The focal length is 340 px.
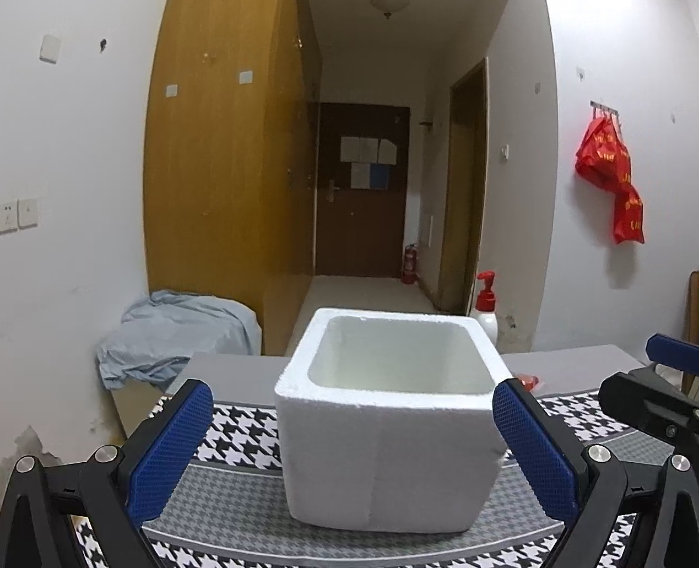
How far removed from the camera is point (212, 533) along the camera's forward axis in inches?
9.29

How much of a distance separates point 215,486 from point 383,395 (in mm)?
232

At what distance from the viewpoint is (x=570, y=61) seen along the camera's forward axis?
1070mm

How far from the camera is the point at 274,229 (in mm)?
1675

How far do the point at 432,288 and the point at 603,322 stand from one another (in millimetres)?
1918

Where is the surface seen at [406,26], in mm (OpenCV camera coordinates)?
(508, -2301, 2364)

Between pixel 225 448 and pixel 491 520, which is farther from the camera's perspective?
pixel 225 448

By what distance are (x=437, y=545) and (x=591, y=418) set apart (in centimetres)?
33.3

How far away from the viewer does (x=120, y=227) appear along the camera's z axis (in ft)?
3.83

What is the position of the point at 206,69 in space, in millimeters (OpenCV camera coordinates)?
(-633, -941, 1178)

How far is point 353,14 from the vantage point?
2.21 metres

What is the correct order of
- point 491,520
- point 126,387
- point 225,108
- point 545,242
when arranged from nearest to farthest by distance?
1. point 491,520
2. point 126,387
3. point 225,108
4. point 545,242

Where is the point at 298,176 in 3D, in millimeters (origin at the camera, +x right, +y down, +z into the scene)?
(-381, -801, 2413)

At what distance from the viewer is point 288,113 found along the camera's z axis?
1780 mm

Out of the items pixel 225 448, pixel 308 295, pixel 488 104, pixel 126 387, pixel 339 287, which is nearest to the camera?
pixel 225 448

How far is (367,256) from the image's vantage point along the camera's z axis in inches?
157.64

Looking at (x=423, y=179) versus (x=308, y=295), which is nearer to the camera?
(x=308, y=295)

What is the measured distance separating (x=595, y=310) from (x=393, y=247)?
274.7 centimetres

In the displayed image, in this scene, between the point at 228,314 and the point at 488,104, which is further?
the point at 488,104

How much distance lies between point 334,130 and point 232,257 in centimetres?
275.7

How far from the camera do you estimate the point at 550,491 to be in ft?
0.21

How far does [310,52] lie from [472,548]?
308.0 cm

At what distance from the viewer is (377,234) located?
3.94m
